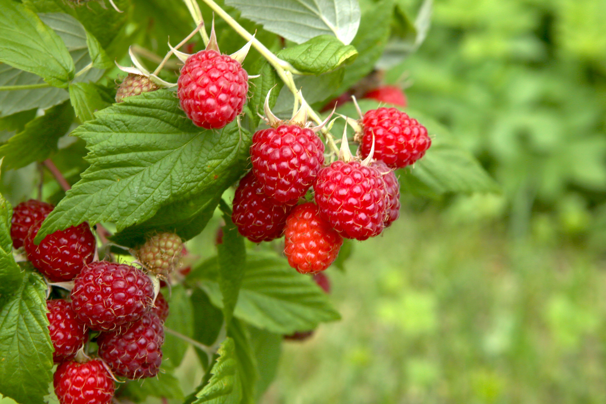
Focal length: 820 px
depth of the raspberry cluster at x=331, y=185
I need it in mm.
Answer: I'd say 200 millimetres.
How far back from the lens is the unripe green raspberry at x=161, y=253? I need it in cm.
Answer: Approximately 21.2 centimetres.
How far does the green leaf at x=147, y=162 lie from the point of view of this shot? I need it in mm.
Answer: The green leaf at x=147, y=162 sits about 204 millimetres away.
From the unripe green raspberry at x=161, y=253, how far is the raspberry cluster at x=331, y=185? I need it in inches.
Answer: Around 1.9 inches.
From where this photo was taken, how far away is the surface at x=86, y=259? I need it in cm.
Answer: 21.2 centimetres.
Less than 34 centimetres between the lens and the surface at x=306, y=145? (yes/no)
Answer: Yes.
